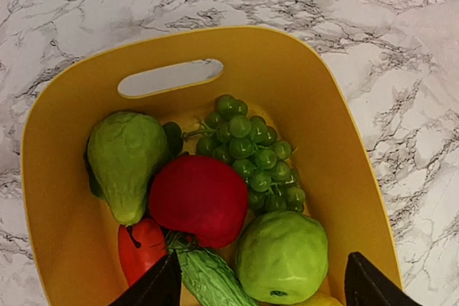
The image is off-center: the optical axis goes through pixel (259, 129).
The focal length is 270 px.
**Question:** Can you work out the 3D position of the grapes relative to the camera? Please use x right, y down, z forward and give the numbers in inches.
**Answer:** (-0.4, 0.6, 8.7)

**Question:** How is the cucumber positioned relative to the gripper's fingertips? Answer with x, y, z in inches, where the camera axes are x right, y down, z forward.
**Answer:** (-1.5, 2.7, 3.7)

